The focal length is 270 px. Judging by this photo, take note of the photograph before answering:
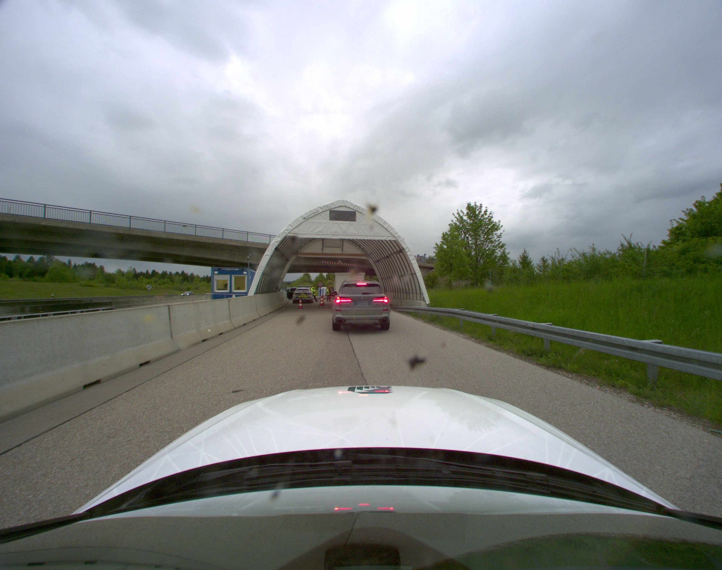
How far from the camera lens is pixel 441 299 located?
1707cm

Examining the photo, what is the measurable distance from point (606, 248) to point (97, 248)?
4378 cm

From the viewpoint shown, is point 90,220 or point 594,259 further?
point 90,220

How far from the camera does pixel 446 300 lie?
15292mm

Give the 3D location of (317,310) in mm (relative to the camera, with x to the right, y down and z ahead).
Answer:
(-3104, 1715, 17341)

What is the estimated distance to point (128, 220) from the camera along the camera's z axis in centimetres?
2422

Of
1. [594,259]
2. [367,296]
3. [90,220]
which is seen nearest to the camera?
[367,296]

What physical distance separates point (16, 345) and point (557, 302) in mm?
12156

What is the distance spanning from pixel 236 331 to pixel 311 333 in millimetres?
2877

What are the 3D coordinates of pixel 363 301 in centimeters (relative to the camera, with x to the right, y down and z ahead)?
(-8, 58, 870)

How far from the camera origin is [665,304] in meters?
5.89

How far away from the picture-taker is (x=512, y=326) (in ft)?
21.7

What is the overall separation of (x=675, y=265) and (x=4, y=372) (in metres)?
18.7

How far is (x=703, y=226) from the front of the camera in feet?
42.8

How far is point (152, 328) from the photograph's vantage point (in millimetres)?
5994

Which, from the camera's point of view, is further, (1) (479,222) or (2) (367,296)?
(1) (479,222)

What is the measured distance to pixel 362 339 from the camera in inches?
315

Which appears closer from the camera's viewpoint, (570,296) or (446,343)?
(446,343)

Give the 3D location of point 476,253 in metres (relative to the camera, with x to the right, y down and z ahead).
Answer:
(12.24, -3.30, 30.05)

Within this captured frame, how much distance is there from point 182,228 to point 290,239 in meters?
15.0

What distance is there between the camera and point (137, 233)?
80.2 ft

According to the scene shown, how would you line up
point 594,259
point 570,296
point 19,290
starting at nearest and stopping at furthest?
point 570,296 < point 594,259 < point 19,290

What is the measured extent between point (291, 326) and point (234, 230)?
23495 millimetres
